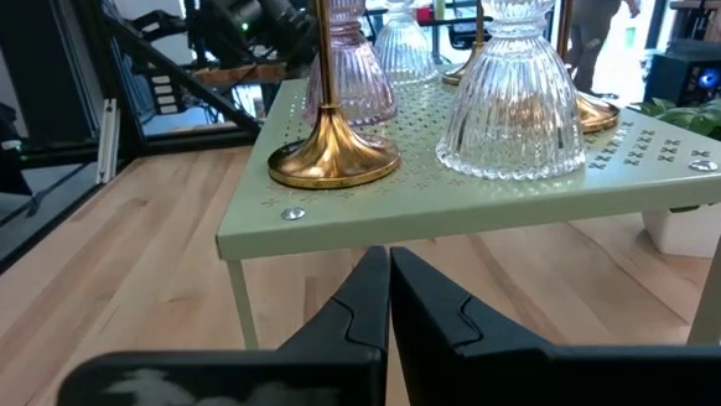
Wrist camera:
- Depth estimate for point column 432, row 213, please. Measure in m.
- 0.155 metres.
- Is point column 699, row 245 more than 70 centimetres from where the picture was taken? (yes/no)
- No.
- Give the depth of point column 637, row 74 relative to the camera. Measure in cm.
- 352.6 centimetres.
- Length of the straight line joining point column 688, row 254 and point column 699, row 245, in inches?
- 0.5 inches.
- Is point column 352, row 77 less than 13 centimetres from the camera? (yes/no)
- No.
